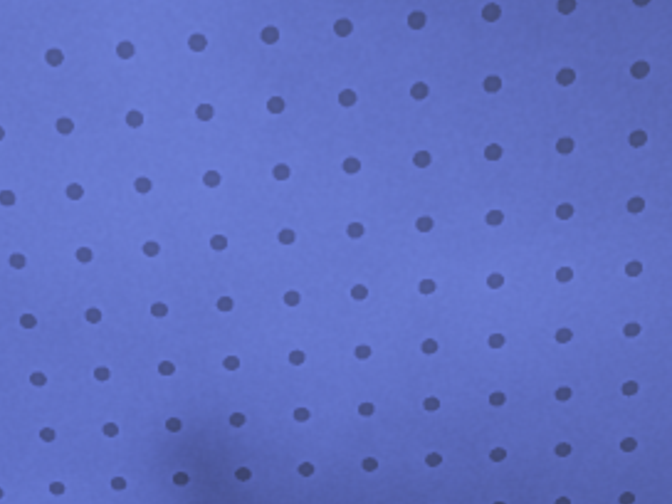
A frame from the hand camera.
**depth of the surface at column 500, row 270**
About 16.2cm

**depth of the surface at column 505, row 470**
About 17.4cm

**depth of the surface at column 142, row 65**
About 14.8cm

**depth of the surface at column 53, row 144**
About 15.0cm

